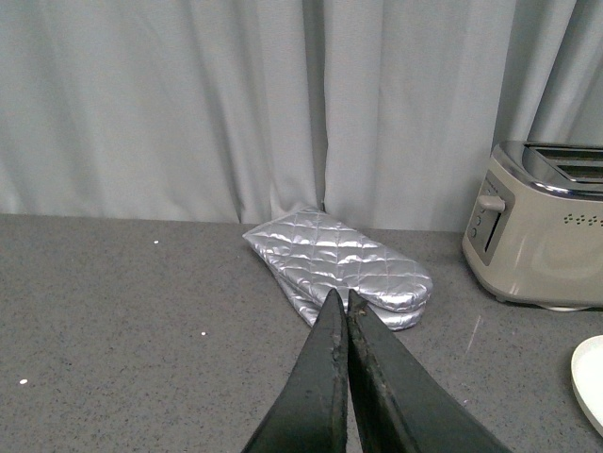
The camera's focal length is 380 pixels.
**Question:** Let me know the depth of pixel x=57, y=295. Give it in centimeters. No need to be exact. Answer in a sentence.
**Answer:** Along the camera's viewing axis, pixel x=57, y=295 is 51 cm out.

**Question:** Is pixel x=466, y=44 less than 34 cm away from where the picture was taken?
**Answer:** no

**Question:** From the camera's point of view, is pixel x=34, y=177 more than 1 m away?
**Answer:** no

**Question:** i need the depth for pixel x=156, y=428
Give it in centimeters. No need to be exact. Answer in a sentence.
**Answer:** Pixel x=156, y=428 appears at a camera distance of 36 cm.

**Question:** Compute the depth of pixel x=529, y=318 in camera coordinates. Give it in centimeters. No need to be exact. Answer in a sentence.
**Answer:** Measured from the camera, pixel x=529, y=318 is 50 cm away.

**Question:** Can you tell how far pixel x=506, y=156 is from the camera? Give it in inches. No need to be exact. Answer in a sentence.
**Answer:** Looking through the camera, pixel x=506, y=156 is about 19 in away.

